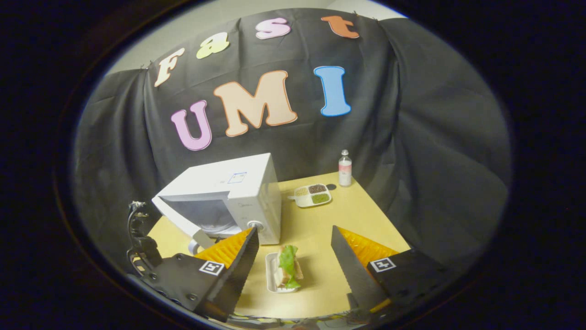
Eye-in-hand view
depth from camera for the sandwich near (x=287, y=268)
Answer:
Depth: 0.241 m.
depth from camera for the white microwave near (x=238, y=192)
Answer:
Depth: 0.340 m.
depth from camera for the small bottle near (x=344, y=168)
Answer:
Depth: 0.644 m.
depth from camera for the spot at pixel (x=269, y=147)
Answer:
Depth: 0.743 m.
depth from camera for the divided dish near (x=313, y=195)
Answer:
Depth: 0.662 m.
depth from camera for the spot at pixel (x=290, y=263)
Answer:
Depth: 0.253 m.
